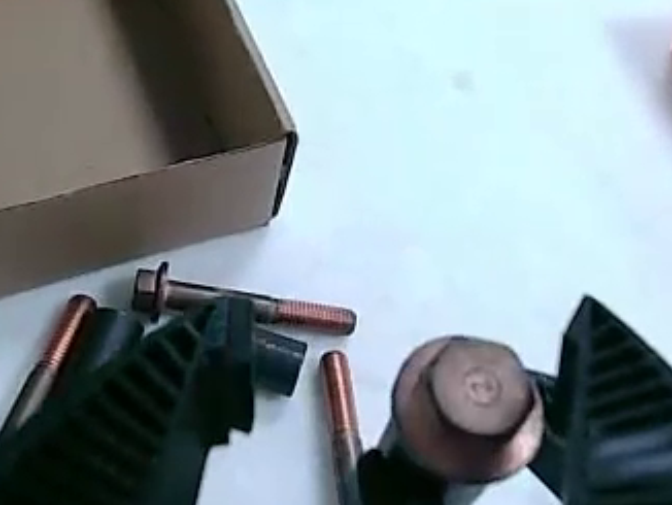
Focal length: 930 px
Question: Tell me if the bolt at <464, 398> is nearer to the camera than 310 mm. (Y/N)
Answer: Y

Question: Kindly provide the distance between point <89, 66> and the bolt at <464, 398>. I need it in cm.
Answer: 28.0 cm

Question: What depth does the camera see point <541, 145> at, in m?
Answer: 0.395 m

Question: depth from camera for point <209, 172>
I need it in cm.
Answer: 30.7 cm

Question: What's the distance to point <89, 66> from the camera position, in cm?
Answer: 37.2 cm

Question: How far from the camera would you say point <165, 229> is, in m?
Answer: 0.325 m

